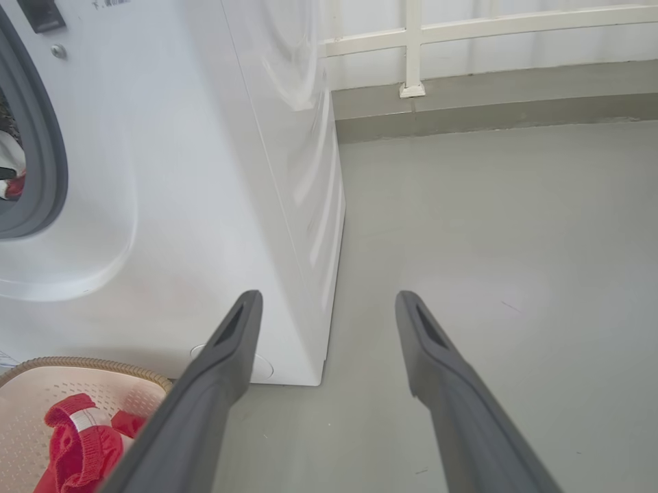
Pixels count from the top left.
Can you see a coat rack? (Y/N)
N
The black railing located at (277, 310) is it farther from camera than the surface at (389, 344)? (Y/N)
Not in this picture
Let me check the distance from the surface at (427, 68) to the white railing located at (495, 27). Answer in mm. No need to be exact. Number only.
230
